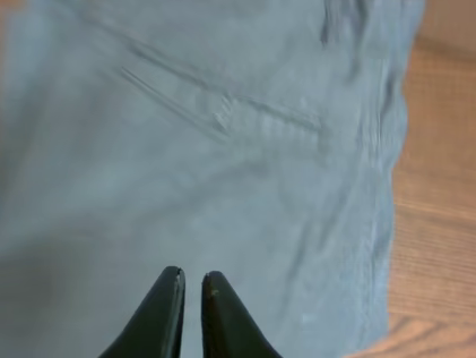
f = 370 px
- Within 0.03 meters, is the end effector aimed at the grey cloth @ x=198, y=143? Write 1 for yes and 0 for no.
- 1
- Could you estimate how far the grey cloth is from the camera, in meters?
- 0.219 meters.
